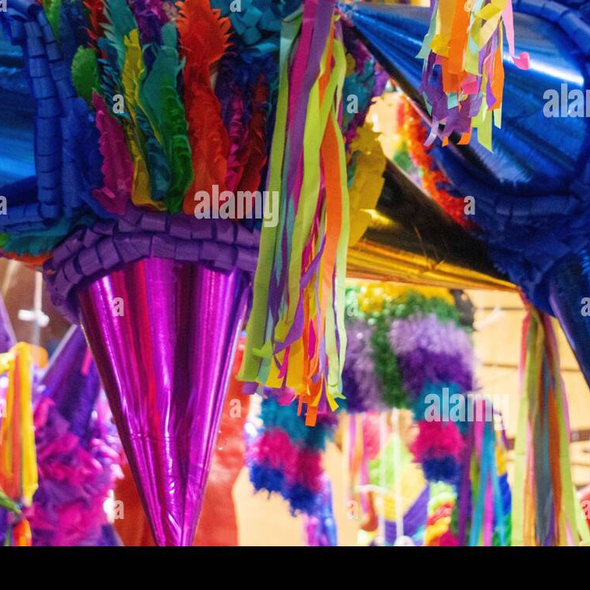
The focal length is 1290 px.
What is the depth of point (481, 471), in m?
1.646
